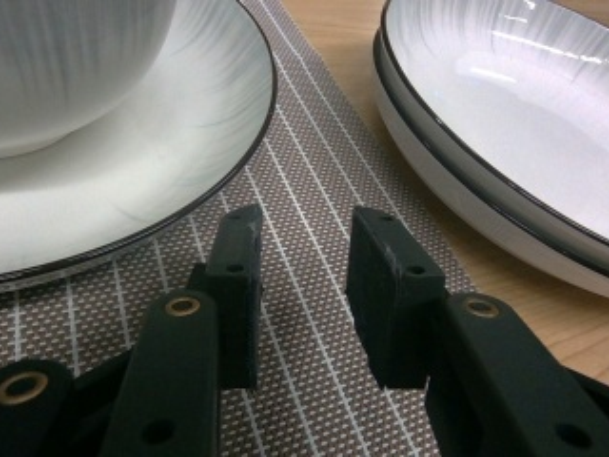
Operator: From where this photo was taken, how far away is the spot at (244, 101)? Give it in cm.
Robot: That's 14.1 cm.
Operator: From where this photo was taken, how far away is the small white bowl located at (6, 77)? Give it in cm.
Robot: That's 7.3 cm.
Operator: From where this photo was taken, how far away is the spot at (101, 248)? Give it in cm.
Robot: That's 8.3 cm.
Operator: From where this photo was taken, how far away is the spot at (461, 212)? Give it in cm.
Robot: That's 14.1 cm.
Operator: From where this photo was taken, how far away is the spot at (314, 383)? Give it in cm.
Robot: That's 11.2 cm.
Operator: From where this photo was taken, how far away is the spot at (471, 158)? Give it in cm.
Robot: That's 12.2 cm.
